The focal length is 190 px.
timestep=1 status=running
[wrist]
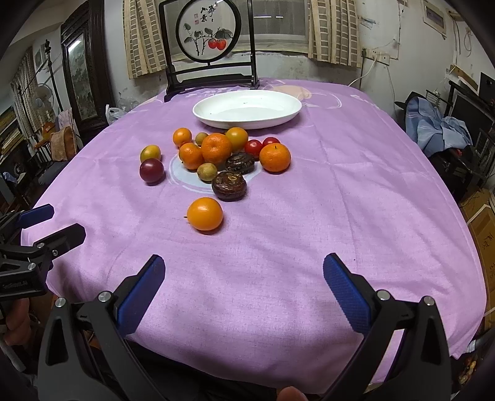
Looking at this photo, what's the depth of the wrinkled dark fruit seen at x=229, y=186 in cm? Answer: 22.5
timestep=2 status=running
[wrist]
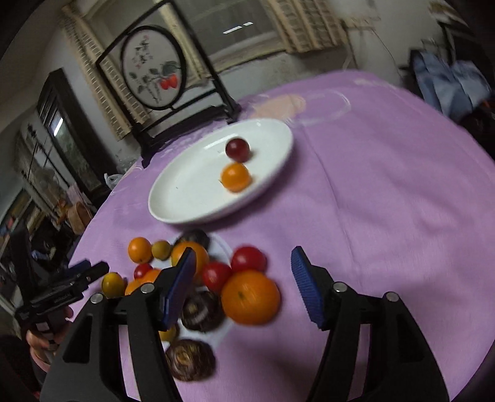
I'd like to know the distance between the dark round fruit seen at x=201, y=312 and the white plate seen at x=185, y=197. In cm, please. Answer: 20.6
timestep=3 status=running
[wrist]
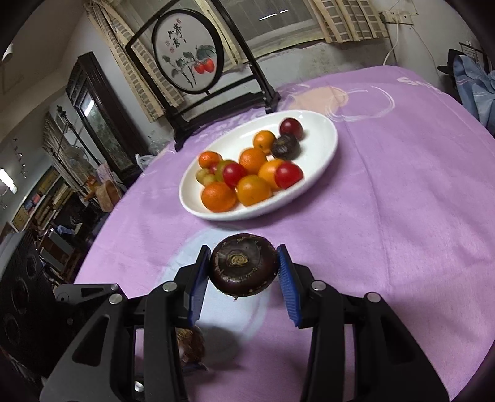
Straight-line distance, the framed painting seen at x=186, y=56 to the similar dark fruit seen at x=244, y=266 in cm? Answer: 57.7
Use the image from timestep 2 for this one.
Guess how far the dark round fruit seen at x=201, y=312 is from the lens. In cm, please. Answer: 13.6
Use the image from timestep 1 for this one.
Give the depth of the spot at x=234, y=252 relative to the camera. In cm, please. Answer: 18.1
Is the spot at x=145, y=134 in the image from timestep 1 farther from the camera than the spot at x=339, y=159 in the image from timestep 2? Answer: yes
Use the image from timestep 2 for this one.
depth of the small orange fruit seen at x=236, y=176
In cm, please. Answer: 22.9
